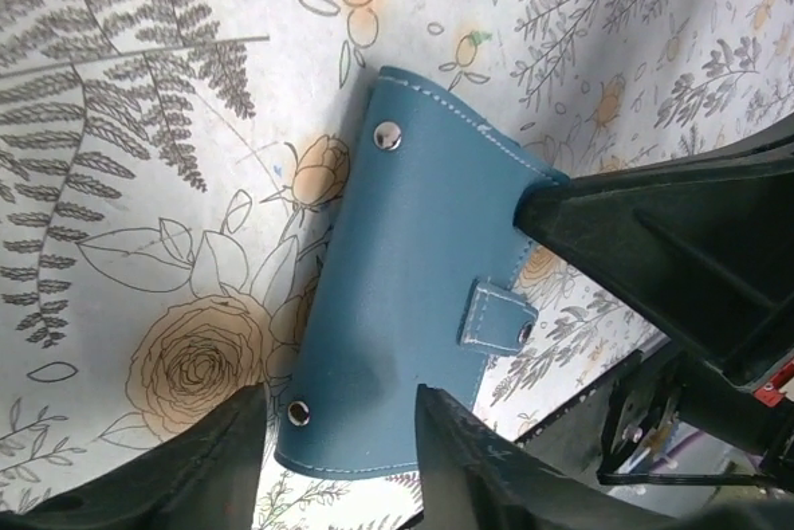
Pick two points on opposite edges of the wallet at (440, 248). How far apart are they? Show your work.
Actual span: about 10.5 cm
Endpoints: (372, 477), (480, 117)
Span in pixels = sqrt((480 - 372)^2 + (477 - 117)^2) = 376 px
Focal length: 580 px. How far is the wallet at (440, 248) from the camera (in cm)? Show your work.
Depth = focal length * actual span / span in pixels = 580 * 10.5 / 376 = 16.2 cm
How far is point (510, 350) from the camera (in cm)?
20.5
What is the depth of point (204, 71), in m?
0.116
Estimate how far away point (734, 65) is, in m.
0.282
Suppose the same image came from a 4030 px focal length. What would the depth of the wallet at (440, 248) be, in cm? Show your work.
Depth = focal length * actual span / span in pixels = 4030 * 10.5 / 376 = 112.5 cm
